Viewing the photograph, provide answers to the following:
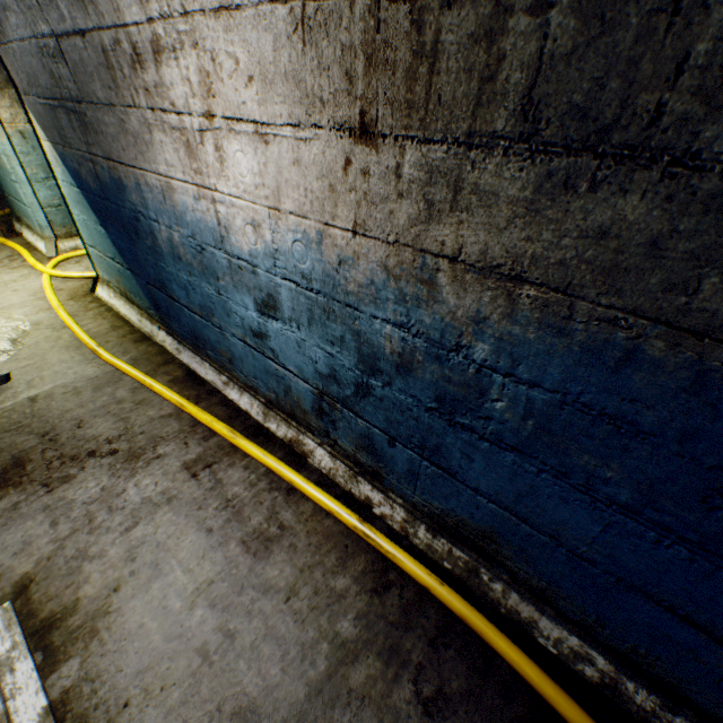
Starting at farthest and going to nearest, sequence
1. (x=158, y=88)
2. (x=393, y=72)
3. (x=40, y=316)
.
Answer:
(x=40, y=316), (x=158, y=88), (x=393, y=72)

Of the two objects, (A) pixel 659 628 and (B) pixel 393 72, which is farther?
(A) pixel 659 628

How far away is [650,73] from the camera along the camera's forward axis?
28.6 inches

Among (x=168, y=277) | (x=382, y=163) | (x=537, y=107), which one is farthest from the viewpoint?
(x=168, y=277)

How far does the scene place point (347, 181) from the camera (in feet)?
4.36

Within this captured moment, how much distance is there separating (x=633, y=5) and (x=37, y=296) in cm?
562

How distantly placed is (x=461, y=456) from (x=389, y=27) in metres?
1.51

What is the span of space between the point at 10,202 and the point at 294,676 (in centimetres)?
779

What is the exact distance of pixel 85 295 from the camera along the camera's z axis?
432 cm

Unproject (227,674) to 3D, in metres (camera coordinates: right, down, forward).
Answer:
(-0.58, 1.36, 1.57)

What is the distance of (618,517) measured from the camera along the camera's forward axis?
1.22 metres

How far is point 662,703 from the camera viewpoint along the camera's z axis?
143 centimetres

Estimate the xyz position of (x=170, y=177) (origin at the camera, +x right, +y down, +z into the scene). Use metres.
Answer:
(-1.14, -1.09, 2.15)

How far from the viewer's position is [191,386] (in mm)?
3061

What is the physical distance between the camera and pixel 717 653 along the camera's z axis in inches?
47.5

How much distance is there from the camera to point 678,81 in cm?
71

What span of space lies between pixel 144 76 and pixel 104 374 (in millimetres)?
2338

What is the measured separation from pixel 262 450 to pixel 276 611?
97 cm

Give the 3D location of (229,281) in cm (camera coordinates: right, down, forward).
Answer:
(-82, -49, 225)

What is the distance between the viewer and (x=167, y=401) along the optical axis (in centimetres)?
291

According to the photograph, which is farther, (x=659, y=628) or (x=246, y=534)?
(x=246, y=534)

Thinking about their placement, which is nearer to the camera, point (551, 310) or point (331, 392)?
point (551, 310)

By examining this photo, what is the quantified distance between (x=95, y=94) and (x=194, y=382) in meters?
2.06
